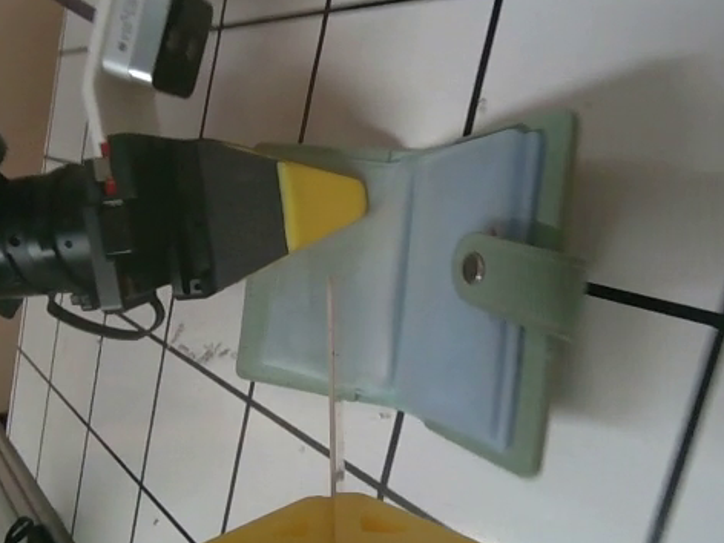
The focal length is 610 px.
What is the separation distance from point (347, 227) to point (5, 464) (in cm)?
55.3

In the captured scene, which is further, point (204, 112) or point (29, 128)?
point (29, 128)

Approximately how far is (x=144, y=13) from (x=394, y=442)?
7.66 inches

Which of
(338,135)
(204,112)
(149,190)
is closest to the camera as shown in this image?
(149,190)

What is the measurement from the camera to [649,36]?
191 mm

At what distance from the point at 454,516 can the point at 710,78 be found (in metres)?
0.163

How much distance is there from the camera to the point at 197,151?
0.228 metres

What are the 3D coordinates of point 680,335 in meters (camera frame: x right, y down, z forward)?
(0.090, 0.018, 0.176)

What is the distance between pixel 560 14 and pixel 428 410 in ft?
0.462

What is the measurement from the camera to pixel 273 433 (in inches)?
11.76

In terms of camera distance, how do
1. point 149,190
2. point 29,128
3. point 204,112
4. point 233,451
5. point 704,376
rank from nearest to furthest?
point 704,376 < point 149,190 < point 233,451 < point 204,112 < point 29,128

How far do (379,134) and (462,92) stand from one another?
0.141 feet

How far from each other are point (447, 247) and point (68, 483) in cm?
43.4

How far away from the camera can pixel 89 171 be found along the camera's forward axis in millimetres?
225

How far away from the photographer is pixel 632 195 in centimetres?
19.0

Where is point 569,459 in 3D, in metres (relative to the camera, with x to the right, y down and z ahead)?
(0.066, 0.060, 0.194)

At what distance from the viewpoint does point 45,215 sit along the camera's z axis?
0.239m

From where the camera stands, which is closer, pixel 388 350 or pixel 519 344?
pixel 519 344

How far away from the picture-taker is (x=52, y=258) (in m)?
0.244

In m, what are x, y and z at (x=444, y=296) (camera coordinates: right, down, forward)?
(0.027, 0.009, 0.206)

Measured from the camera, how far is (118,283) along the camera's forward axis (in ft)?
0.723

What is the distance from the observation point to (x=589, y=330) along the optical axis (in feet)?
0.637

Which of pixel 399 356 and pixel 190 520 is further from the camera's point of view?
pixel 190 520
